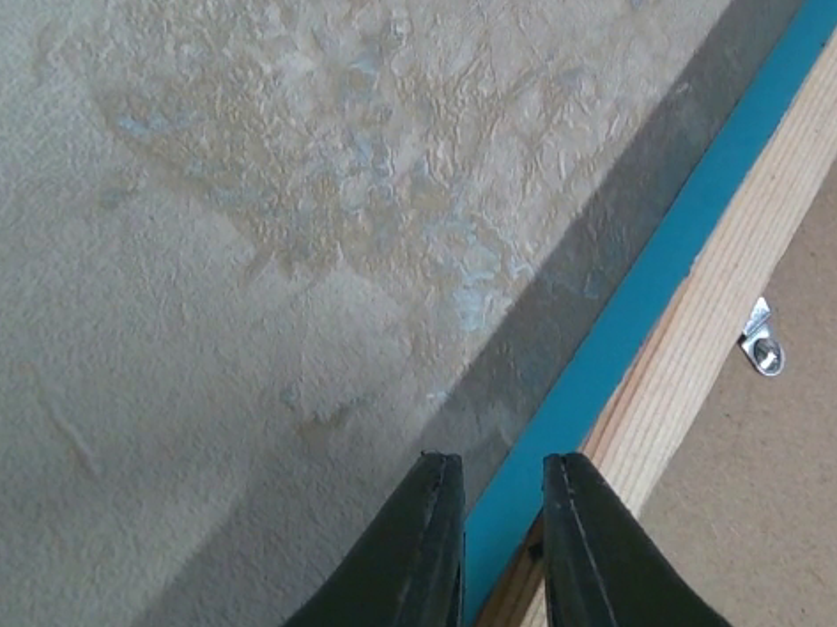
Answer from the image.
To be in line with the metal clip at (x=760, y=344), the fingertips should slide 5.0cm to the right.
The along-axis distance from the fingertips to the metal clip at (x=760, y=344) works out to 4.2cm.
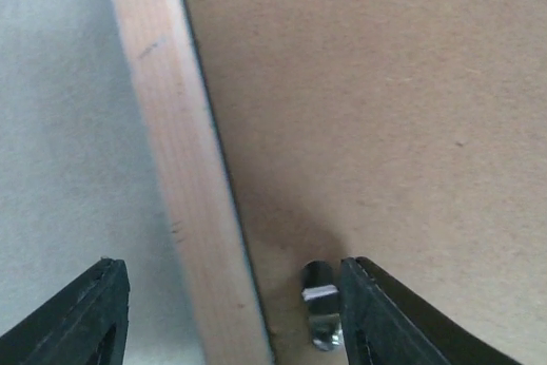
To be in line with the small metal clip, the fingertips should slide 2.1cm to the right.
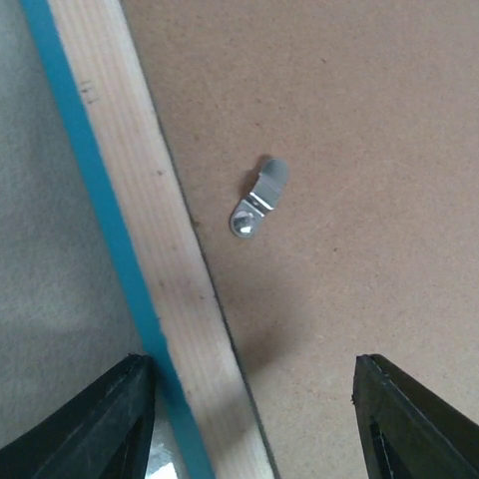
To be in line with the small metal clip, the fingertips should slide 0.3cm to the right.
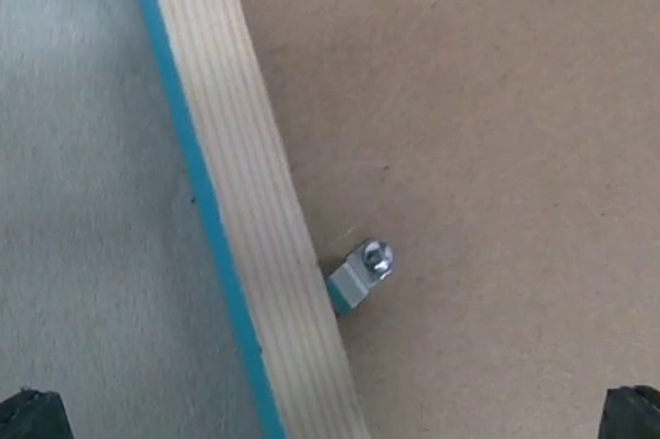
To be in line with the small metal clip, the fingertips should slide 0.8cm to the right.
